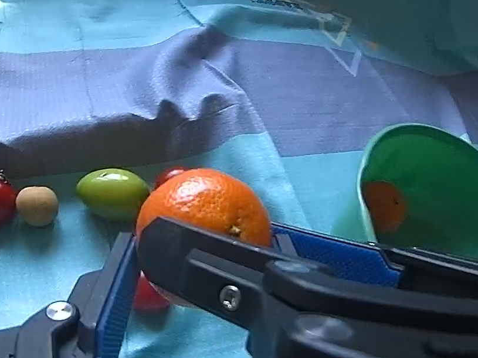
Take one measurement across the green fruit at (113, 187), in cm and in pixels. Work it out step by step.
Real size ≈ 3.2 cm
Edge pixels: (99, 216), (123, 169)
Size in the image = √((123 − 99)² + (216 − 169)²) = 53 px
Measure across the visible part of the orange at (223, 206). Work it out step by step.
Real size ≈ 3.7 cm
Edge pixels: (146, 199), (266, 210)
Size in the image = √((266 − 146)² + (210 − 199)²) = 121 px
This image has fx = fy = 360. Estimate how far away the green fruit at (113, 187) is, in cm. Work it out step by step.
Depth = focal length × real size / size in the image = 360 × 3.2 / 53 = 21.7 cm
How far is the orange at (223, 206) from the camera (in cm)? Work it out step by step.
Depth = focal length × real size / size in the image = 360 × 3.7 / 121 = 11.0 cm
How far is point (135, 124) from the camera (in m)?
0.240
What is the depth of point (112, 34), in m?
0.346
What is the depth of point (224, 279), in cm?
6.8
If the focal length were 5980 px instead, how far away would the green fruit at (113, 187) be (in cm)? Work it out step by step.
Depth = focal length × real size / size in the image = 5980 × 3.2 / 53 = 361.1 cm
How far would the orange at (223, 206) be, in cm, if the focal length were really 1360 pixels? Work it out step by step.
Depth = focal length × real size / size in the image = 1360 × 3.7 / 121 = 41.6 cm
